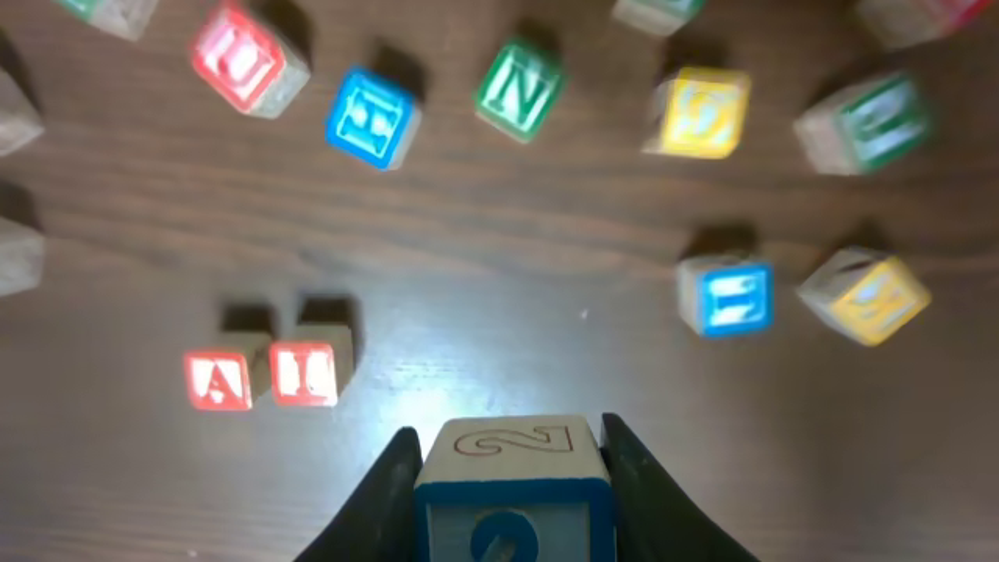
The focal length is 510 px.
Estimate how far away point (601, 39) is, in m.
0.234
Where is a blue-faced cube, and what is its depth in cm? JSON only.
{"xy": [372, 124], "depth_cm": 21.5}
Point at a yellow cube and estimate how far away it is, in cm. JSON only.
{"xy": [703, 99], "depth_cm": 21.0}
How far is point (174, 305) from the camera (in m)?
0.267
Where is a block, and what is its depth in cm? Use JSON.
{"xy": [515, 497], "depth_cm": 7.3}
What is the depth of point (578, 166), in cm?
24.7
